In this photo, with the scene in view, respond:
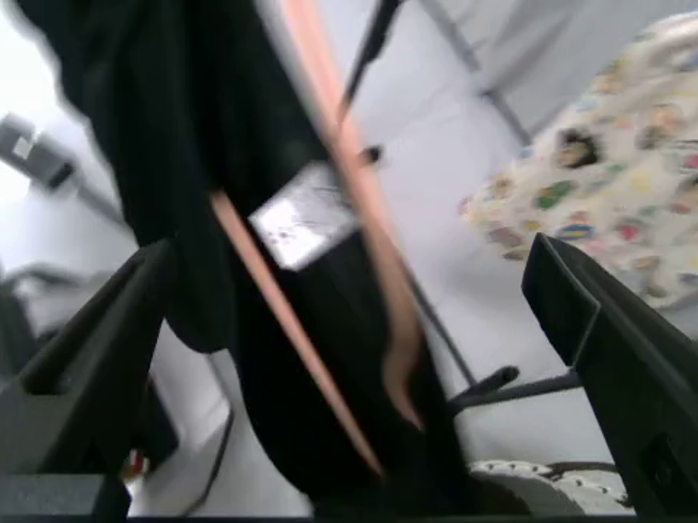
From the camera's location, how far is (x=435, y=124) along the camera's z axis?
154.1 centimetres

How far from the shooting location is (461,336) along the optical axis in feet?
4.21

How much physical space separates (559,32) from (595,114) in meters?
1.11

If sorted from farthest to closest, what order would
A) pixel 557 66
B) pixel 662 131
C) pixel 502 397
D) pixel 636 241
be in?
pixel 557 66 → pixel 502 397 → pixel 636 241 → pixel 662 131

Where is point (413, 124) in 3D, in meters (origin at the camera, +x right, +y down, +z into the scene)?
(0.204, -0.441, 1.520)

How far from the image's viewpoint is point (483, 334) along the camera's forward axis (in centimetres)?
130.1

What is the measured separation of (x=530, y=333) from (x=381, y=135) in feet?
2.39

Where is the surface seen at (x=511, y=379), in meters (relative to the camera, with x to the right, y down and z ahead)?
(0.417, 0.306, 1.239)

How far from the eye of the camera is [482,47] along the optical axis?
1.60 metres

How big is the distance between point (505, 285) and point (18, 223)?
1299mm

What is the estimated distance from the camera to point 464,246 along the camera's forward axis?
4.608 ft

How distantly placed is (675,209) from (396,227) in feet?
2.80

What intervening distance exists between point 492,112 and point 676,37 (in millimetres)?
1284

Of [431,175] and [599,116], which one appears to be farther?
[431,175]

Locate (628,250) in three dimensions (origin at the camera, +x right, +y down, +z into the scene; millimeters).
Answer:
(359, -14, 624)

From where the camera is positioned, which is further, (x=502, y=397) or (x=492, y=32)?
(x=492, y=32)

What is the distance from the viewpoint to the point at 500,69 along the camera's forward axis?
153.6 cm

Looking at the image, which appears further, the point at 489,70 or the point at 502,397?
the point at 489,70

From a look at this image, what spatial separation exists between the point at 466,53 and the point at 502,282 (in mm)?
843

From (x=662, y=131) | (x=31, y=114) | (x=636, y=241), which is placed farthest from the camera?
(x=31, y=114)

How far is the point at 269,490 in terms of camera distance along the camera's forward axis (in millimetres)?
1035

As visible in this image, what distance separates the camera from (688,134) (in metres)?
0.46

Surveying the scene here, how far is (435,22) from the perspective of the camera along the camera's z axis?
1702 millimetres
